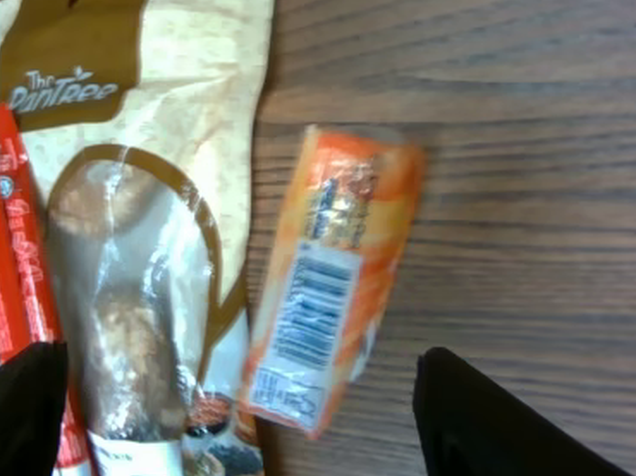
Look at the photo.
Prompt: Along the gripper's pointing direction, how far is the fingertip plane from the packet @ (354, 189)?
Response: Roughly 4.2 centimetres.

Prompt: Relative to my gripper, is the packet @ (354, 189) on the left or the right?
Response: From what I can see, right.

